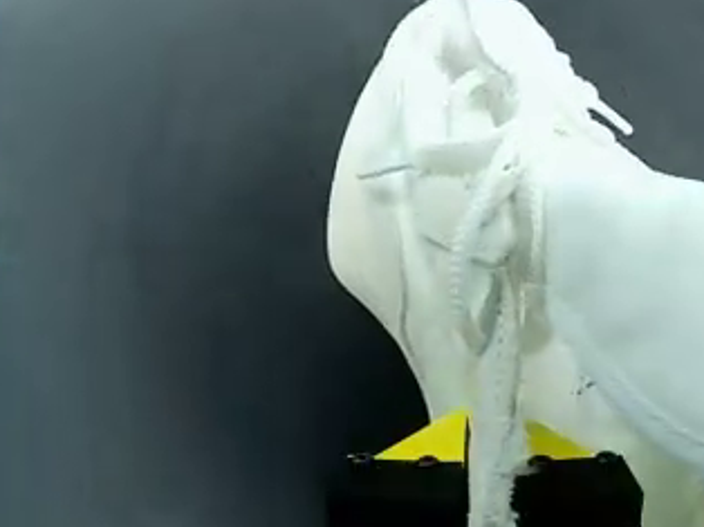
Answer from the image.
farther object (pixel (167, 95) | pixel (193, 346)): pixel (167, 95)
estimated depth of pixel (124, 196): 272 mm
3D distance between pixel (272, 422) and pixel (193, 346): 57 mm
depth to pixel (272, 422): 220 mm
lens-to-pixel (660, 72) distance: 228 mm
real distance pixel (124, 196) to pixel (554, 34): 285 mm
